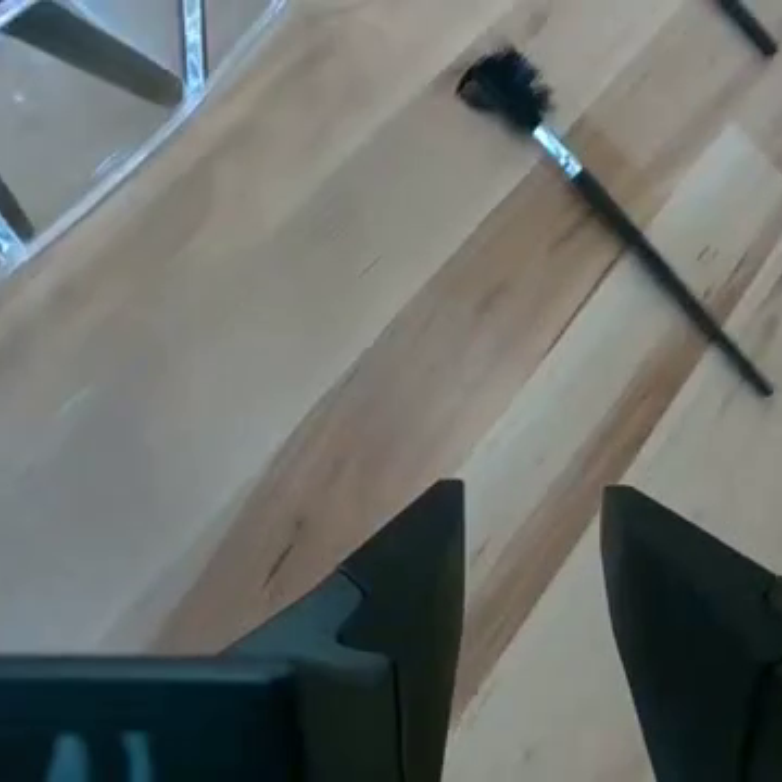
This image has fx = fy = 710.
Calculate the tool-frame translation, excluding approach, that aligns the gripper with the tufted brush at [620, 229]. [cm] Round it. Right 4 centimetres, up 3 centimetres.
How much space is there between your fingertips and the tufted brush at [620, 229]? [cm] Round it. ~16 centimetres.
